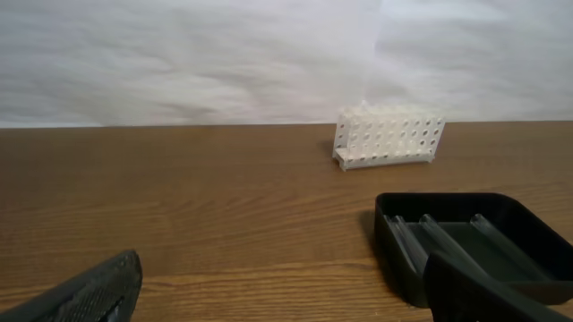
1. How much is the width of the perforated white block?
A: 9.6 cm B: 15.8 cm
A: 9.6 cm
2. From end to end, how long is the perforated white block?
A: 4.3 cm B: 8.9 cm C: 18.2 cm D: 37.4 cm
C: 18.2 cm
